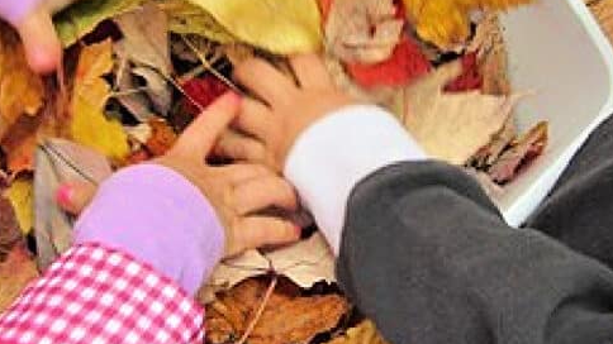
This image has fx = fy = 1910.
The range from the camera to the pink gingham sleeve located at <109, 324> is 0.947 meters.
